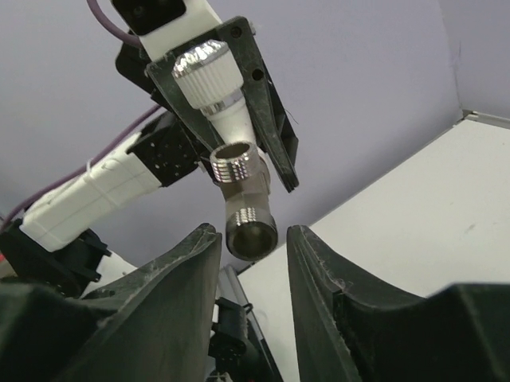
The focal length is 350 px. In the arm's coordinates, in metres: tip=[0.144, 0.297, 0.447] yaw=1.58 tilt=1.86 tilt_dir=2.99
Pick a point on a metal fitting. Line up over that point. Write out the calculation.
Metal fitting: pixel (239, 165)
Where the gripper would land: (253, 231)
Gap right in the picture ≈ 0.005 m (measured parallel to the ground, though from here the point appears left of the landing spot)
Gap up in the picture ≈ 0.018 m
Picture right, in the arm's axes = (cos(yaw), sin(yaw)) = (cos(1.58), sin(1.58)) = (-0.009, 1.000)
Picture up, in the arm's axes = (-sin(yaw), cos(yaw)) = (-1.000, -0.009)
Move = gap right · picture right + gap up · picture up = 0.005 · (-0.009, 1.000) + 0.018 · (-1.000, -0.009) = (-0.018, 0.005) m
Target = tip + move = (0.144, 0.297) + (-0.018, 0.005) = (0.126, 0.302) m
Length of the move = √((-0.018)² + 0.005²) = 0.019 m
Lined up before moving (within 0.02 m)? 0.019 < 0.02, so yes
